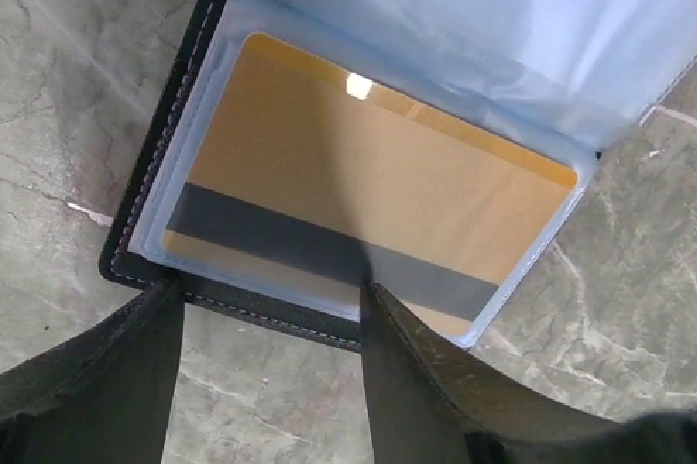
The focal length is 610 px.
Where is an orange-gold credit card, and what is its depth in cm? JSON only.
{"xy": [352, 189], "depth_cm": 13.6}
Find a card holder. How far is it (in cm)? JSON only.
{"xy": [518, 4], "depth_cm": 12.1}
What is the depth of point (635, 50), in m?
0.129
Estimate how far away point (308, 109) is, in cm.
12.6
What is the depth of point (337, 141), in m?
0.130
